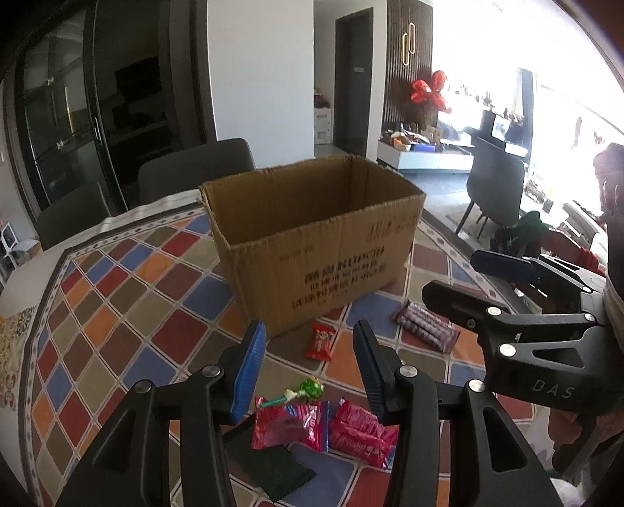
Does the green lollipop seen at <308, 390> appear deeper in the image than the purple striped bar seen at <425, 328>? no
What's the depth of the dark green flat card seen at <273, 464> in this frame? approx. 16.7cm
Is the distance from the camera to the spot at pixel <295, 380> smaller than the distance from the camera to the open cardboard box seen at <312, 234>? no
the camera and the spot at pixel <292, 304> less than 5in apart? no
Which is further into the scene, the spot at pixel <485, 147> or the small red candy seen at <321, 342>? the spot at pixel <485, 147>
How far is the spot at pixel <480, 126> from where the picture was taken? approx. 241.0cm
